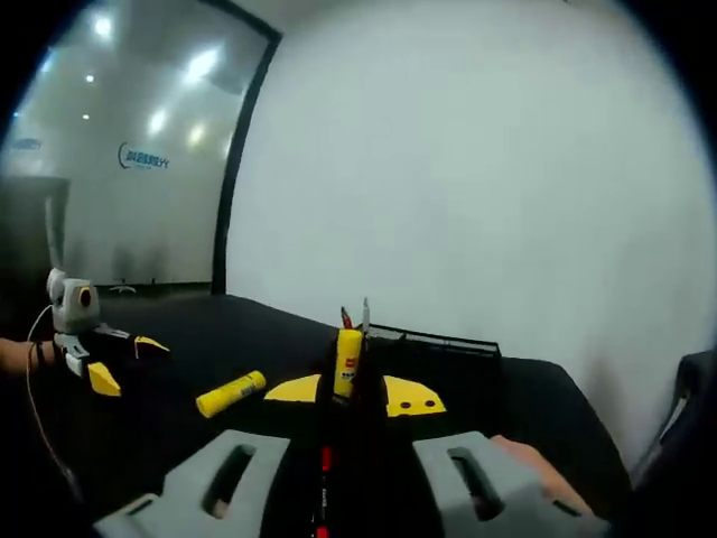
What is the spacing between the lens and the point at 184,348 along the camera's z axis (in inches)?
14.47

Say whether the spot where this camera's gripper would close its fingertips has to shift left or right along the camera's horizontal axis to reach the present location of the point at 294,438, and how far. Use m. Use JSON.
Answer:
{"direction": "left", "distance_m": 0.030}

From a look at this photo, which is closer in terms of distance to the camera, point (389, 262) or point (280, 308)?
point (389, 262)

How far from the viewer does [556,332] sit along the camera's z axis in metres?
0.405

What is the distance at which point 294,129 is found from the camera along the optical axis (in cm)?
76.6

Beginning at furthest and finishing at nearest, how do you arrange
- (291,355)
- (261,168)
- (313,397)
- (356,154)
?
(261,168), (356,154), (291,355), (313,397)

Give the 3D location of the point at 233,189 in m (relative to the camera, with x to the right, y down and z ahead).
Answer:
(-0.556, -0.354, 0.924)

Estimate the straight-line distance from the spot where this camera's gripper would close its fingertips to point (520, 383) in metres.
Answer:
0.391

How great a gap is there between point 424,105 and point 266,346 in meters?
0.752

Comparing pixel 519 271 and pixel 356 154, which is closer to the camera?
pixel 519 271

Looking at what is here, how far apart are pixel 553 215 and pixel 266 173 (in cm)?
95.6

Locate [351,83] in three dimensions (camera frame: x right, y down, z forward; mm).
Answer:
(-21, -656, 654)

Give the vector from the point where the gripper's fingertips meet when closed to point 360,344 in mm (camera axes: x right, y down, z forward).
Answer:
(-7, 39, 156)

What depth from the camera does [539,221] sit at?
1.405 ft

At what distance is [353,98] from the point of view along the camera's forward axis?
2.132 ft

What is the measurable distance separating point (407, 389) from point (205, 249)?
1.060 metres

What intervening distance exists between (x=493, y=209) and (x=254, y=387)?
1.951 feet

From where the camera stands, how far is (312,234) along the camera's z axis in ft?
2.360

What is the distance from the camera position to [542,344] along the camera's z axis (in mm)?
421

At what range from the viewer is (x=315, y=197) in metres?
0.714

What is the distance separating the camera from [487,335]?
0.491 metres

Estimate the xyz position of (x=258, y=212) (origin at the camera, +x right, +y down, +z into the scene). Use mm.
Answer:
(-381, -216, 842)

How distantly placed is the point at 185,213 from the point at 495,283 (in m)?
1.098

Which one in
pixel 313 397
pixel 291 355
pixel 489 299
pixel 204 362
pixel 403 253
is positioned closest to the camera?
pixel 313 397

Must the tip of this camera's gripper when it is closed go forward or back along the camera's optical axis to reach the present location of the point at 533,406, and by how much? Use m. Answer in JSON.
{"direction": "forward", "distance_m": 0.121}

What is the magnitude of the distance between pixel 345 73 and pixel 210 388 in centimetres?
100.5

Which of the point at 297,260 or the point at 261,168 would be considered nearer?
the point at 297,260
